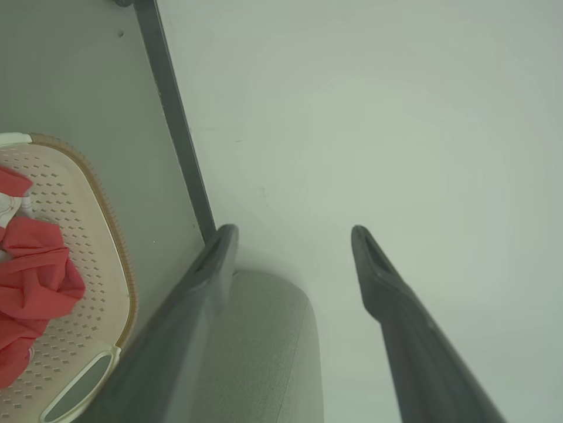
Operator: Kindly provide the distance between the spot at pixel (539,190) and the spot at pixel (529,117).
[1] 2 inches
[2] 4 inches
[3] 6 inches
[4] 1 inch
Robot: [3] 6 inches
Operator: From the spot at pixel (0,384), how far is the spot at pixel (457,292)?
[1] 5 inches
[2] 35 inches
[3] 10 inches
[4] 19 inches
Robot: [2] 35 inches
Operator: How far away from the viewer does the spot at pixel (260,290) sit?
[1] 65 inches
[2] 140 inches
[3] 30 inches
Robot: [3] 30 inches
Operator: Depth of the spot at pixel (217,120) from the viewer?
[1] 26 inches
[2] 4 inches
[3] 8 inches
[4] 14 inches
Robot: [1] 26 inches
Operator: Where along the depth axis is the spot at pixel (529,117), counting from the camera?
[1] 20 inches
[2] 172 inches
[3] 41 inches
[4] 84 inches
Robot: [1] 20 inches
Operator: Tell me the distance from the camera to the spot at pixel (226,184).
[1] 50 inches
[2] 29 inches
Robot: [2] 29 inches
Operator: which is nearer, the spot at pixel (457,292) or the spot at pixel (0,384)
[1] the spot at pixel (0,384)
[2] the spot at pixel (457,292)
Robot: [1] the spot at pixel (0,384)
